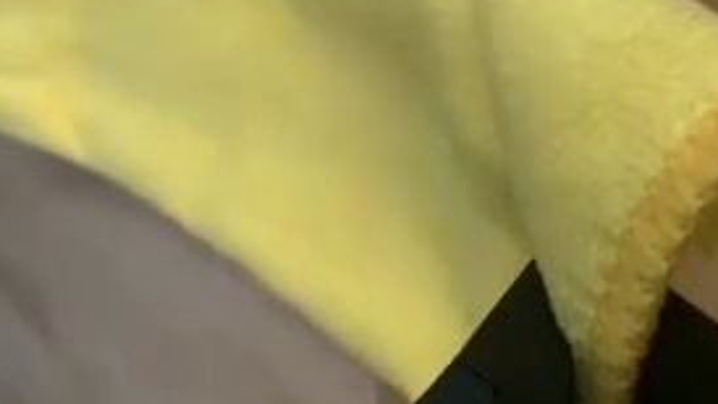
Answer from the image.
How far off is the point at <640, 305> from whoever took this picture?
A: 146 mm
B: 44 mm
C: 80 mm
C
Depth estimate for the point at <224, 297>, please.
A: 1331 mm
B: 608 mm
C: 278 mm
C
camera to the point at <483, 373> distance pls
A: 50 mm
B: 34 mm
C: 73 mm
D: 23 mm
C
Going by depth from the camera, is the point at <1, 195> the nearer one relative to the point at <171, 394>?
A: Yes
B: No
B
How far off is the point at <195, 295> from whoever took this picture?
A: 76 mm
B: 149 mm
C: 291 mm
C
